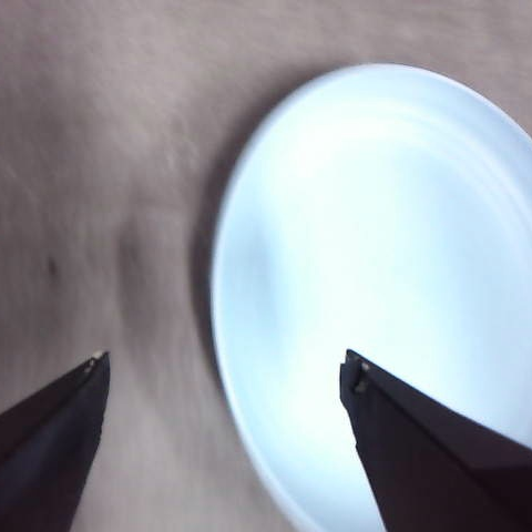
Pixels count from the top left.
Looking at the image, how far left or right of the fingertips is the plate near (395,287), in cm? Right 7.5 cm
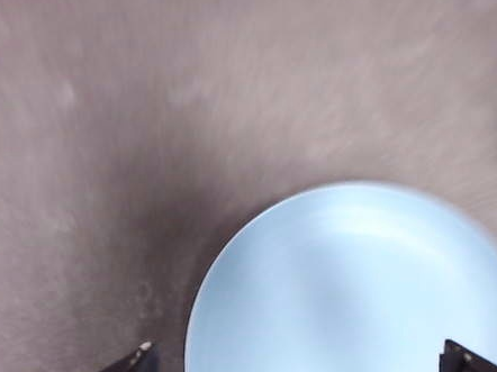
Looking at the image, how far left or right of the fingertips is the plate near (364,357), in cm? Right 3.6 cm
